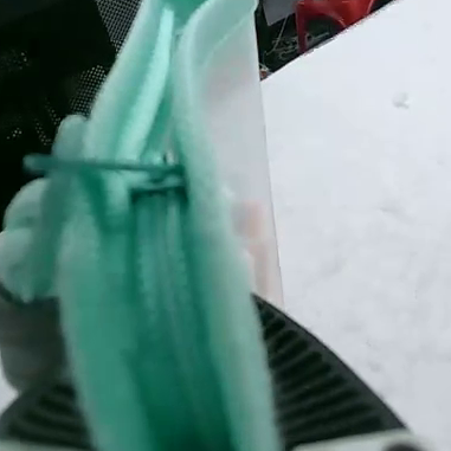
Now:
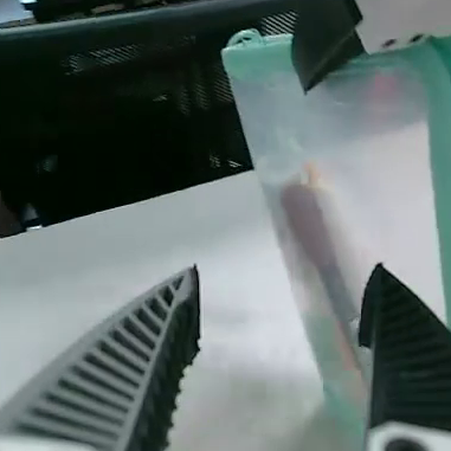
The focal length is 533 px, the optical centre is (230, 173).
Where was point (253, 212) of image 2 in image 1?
hidden
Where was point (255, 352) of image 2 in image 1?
hidden
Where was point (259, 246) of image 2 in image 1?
hidden
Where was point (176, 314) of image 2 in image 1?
on the gripper
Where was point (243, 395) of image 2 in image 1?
hidden
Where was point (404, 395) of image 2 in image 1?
on the gripper
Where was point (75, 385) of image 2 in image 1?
on the gripper
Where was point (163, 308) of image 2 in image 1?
on the gripper
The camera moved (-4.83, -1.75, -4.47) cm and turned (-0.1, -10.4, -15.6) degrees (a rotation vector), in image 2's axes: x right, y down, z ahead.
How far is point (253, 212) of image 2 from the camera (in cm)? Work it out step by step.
In image 1: hidden, so can't triangulate
Depth by eye ≈ 49.4 cm
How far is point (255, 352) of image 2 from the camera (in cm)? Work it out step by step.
In image 1: hidden, so can't triangulate
Depth by eye ≈ 36.5 cm
